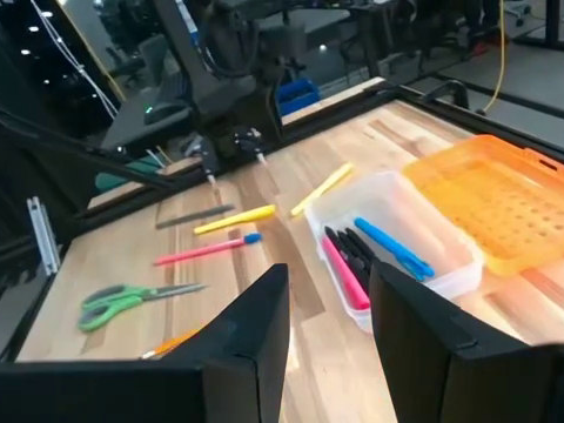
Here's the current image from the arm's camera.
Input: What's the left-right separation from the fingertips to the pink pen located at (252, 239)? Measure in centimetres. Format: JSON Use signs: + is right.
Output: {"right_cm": -6.8}
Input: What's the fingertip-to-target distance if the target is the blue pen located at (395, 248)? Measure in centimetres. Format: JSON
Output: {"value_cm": 31.2}
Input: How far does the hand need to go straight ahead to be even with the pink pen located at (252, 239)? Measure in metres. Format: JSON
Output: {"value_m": 0.394}
